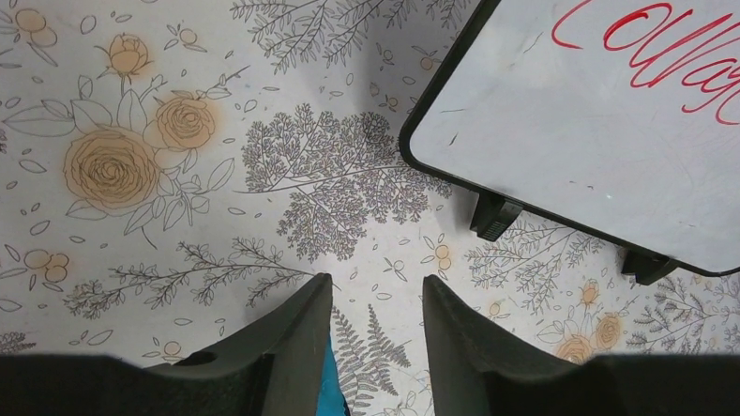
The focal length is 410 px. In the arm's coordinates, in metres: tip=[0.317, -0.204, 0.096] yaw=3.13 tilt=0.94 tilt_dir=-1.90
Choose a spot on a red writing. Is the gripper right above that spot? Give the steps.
Red writing: pixel (725, 79)
Spot straight below the gripper: (318, 263)
Gap right in the image ≈ 0.159 m
Gap up in the image ≈ 0.089 m
Image right, in the arm's axes = (cos(yaw), sin(yaw)) = (cos(3.13), sin(3.13)) = (-1.000, 0.012)
Image up, in the arm's axes = (-sin(yaw), cos(yaw)) = (-0.012, -1.000)
Move = gap right × image right + gap up × image up = 0.159 × (-1.000, 0.012) + 0.089 × (-0.012, -1.000) = (-0.160, -0.087) m
Target = tip + move = (0.317, -0.204) + (-0.160, -0.087) = (0.157, -0.291) m
Distance to move = √((-0.160)² + (-0.087)²) = 0.182 m
Lined up (within 0.02 m)? 0.182 ≥ 0.02, so no
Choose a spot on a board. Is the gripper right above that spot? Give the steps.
Board: pixel (596, 112)
Spot straight below the gripper: (318, 263)
Gap right in the image ≈ 0.115 m
Gap up in the image ≈ 0.076 m
Image right, in the arm's axes = (cos(yaw), sin(yaw)) = (cos(3.13), sin(3.13)) = (-1.000, 0.012)
Image up, in the arm's axes = (-sin(yaw), cos(yaw)) = (-0.012, -1.000)
Move = gap right × image right + gap up × image up = 0.115 × (-1.000, 0.012) + 0.076 × (-0.012, -1.000) = (-0.116, -0.075) m
Target = tip + move = (0.317, -0.204) + (-0.116, -0.075) = (0.201, -0.279) m
Distance to move = √((-0.116)² + (-0.075)²) = 0.138 m
Lined up (within 0.02 m)? 0.138 ≥ 0.02, so no
